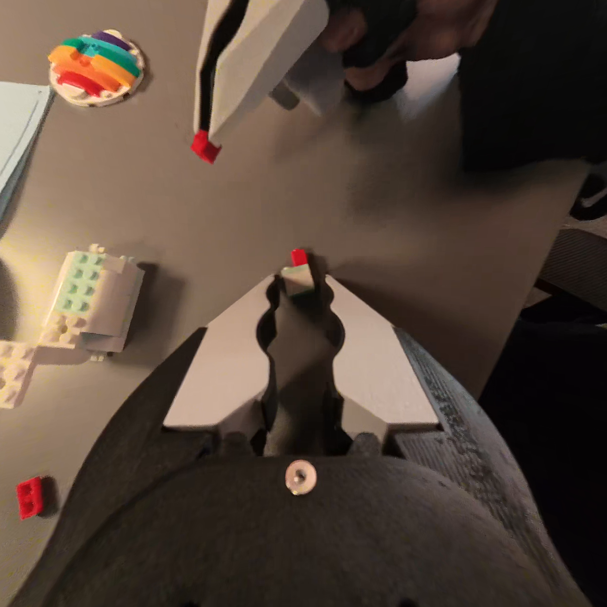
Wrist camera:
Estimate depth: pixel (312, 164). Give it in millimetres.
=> approximately 173mm
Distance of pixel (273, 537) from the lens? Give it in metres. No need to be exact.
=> approximately 0.04m
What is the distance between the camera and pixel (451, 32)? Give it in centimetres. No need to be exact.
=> approximately 14cm
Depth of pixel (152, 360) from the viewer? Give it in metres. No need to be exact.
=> approximately 0.14m
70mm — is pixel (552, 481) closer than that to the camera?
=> nope
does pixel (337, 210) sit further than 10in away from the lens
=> nope
